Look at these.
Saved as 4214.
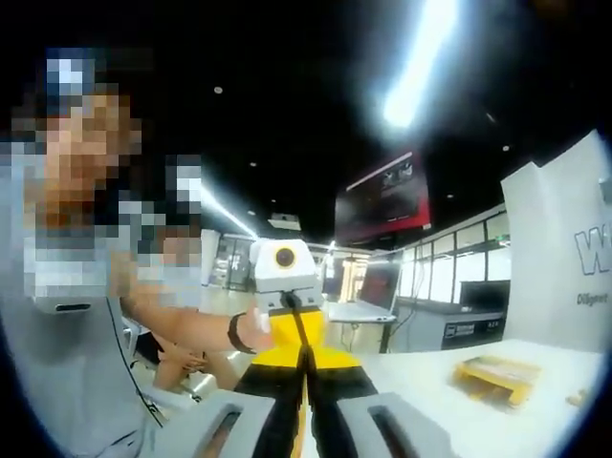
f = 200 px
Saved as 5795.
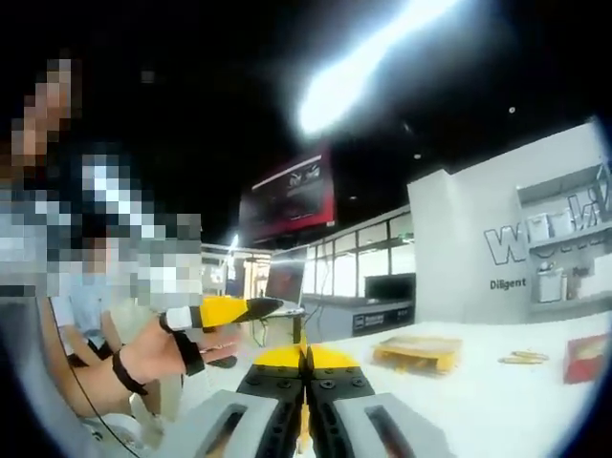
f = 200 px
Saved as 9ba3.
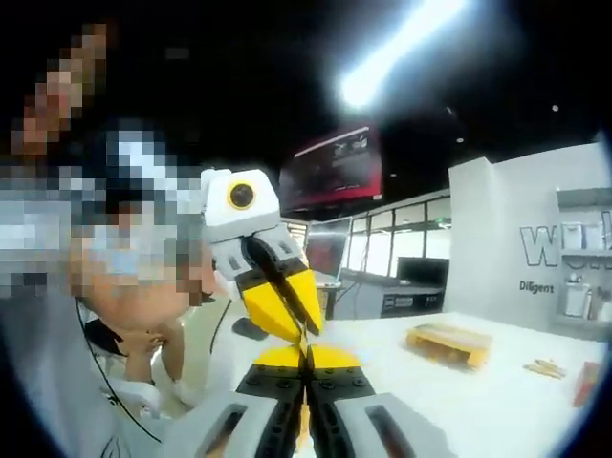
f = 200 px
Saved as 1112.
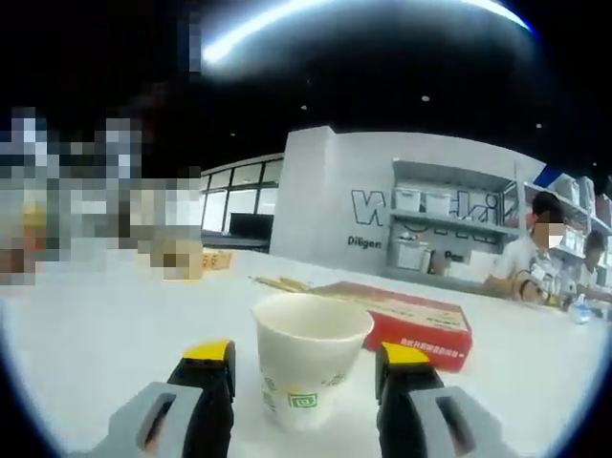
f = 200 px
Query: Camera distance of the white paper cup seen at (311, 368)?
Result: That's 0.08 m.
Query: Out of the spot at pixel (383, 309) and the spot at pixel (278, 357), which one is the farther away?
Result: The spot at pixel (383, 309), I'd say.
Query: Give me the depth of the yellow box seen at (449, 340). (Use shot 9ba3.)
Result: Close to 0.38 m.
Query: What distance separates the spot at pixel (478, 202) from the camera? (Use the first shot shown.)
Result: Approximately 2.65 m.
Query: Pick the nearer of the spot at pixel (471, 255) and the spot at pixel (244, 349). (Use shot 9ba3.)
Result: The spot at pixel (244, 349) is in front.
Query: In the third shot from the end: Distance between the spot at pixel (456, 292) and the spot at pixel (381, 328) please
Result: roughly 1.10 m
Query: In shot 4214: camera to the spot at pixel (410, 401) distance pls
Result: Close to 0.29 m.
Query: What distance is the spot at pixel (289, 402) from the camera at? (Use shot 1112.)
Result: It's 0.08 m away.
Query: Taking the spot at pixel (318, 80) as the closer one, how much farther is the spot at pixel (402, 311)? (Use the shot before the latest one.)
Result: I'd say 0.67 m.
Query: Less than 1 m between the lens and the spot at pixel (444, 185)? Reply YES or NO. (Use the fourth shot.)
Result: NO
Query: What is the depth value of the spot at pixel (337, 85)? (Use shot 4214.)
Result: 1.45 m.
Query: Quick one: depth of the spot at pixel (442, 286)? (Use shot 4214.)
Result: That's 3.88 m.
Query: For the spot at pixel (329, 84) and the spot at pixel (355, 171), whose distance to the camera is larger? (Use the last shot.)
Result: That's the spot at pixel (355, 171).
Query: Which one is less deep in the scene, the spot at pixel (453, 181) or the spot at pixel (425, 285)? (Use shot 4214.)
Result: Should be the spot at pixel (453, 181).
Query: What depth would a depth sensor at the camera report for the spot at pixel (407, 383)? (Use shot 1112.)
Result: The depth is 0.06 m.
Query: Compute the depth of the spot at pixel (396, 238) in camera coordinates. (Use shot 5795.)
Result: Roughly 3.79 m.
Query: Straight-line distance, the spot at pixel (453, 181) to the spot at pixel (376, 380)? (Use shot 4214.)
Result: About 3.17 m, straight-line.
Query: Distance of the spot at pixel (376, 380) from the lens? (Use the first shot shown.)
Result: About 0.41 m from the camera.
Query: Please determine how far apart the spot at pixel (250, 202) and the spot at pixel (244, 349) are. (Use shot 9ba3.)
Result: Around 0.34 m.
